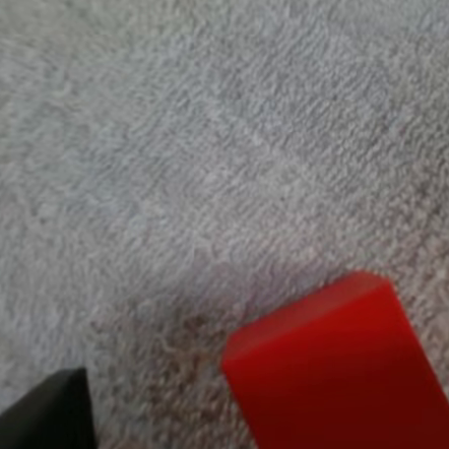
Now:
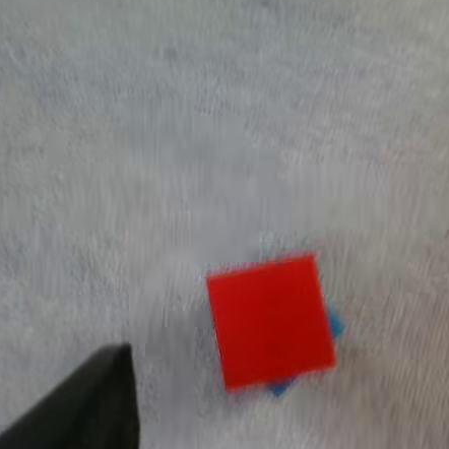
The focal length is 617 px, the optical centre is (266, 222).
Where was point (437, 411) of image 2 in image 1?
out of view
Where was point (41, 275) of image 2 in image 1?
[356, 165]
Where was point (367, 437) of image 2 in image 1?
out of view
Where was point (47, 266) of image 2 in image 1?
[371, 154]
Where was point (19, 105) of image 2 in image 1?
out of view
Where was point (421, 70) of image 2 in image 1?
out of view
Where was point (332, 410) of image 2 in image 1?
out of view
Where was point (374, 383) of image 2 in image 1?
out of view
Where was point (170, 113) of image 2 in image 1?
out of view
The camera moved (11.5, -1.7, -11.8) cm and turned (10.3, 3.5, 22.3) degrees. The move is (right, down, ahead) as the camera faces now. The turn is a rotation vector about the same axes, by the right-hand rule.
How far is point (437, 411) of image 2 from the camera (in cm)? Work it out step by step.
Same point in image 1: out of view, so can't triangulate
Depth ≈ 27.5 cm
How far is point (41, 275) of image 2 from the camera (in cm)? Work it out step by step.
Same point in image 1: (356, 165)
Lens distortion: small
Without the rotation = (356, 165) rotated by (-10.3, -3.5, -22.3) degrees = (312, 251)
Shift in x = 312 - 41 = 271 px
Pixels from centre = 312 - 266 = 46 px
Depth = (focal length × move right - pixels from centre × move ahead) / shift = (617 × 11.5 - 46 × (-11.8)) / 271 = (7095.5 - (-542.8)) / 271 = 7638.3 / 271 = 28.2 cm
